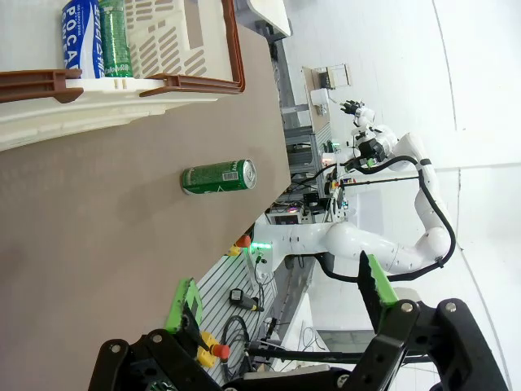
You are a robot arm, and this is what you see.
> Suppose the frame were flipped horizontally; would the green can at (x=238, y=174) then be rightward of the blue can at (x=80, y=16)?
No.
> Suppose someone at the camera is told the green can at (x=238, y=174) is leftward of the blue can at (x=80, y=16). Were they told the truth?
No.
